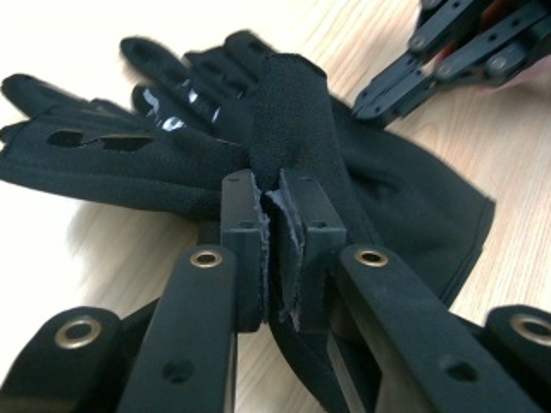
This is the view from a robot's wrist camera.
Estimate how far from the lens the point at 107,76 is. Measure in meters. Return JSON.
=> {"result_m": 0.205}
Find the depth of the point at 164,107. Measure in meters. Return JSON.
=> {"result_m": 0.200}
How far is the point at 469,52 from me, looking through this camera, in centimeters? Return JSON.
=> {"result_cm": 19.3}
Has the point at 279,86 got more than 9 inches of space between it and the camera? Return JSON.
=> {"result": false}
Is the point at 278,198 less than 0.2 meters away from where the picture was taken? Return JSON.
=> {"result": true}
